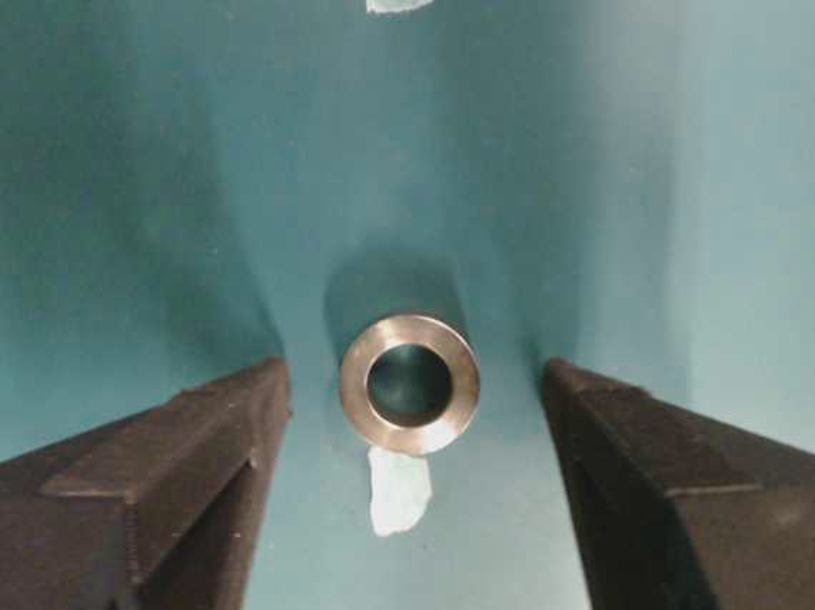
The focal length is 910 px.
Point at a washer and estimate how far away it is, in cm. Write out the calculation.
Pixel: (409, 382)
Edges: (362, 433), (460, 335)
Apparent size = sqrt((460 - 362)**2 + (433 - 335)**2) = 139 px
Real size ~ 2.4 cm
Distance from the camera = focal length * real size / apparent size = 910 * 2.4 / 139 = 15.7 cm
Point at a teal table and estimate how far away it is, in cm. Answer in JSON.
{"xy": [801, 215], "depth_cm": 15.8}
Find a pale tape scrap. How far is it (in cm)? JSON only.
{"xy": [398, 492], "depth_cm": 16.7}
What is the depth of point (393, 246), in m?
0.158
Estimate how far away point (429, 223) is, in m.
0.157
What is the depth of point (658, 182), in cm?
15.7
